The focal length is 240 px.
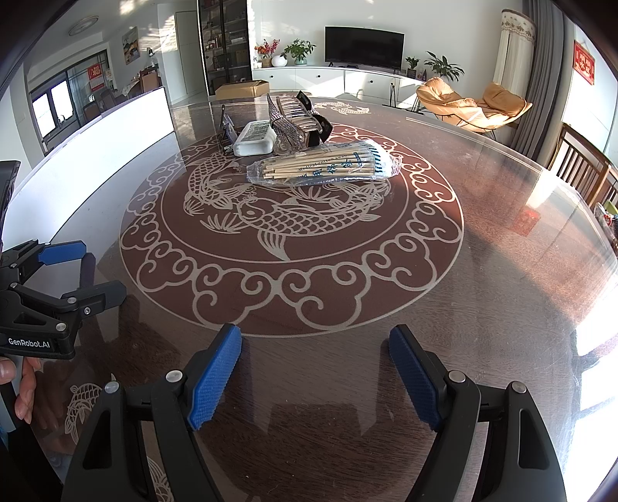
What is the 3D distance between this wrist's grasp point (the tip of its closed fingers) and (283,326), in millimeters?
18

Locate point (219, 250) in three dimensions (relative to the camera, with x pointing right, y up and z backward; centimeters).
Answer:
(-6.9, 1.2, -16.8)

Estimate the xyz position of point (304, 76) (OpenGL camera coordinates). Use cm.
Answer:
(-8.9, 223.2, -215.0)

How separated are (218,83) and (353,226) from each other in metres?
3.712

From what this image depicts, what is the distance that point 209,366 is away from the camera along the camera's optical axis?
80mm

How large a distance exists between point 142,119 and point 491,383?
0.558 meters

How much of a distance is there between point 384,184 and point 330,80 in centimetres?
278.8

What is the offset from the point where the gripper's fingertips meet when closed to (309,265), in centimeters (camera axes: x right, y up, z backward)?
(-0.3, 3.7, -3.0)

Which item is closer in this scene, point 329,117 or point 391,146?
point 391,146

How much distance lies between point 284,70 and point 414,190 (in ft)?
9.867

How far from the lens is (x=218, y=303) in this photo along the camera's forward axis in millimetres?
141

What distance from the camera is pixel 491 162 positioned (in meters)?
0.289

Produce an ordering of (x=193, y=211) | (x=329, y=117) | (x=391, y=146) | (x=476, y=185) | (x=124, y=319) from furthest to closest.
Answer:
(x=329, y=117) > (x=391, y=146) > (x=476, y=185) > (x=193, y=211) > (x=124, y=319)

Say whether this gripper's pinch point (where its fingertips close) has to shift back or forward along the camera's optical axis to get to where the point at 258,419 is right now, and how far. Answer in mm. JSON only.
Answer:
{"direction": "back", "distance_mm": 29}

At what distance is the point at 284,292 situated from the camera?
0.147 metres

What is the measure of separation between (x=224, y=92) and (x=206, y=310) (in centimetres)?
322.1

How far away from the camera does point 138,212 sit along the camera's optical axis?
20.4cm

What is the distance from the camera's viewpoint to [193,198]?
21.1cm

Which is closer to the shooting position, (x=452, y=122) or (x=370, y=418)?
(x=370, y=418)

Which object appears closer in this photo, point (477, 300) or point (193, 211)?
point (477, 300)

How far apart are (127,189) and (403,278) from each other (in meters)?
0.341

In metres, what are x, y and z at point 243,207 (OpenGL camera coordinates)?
(-0.061, 0.051, -0.198)

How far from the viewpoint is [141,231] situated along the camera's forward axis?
18.4 centimetres

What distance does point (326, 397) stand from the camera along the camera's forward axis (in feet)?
0.356

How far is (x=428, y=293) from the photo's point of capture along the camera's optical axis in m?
0.145

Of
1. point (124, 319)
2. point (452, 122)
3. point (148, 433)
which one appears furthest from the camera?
point (452, 122)

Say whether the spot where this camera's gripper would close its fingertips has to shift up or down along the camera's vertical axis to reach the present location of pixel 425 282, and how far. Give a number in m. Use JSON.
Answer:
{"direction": "up", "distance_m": 0.025}
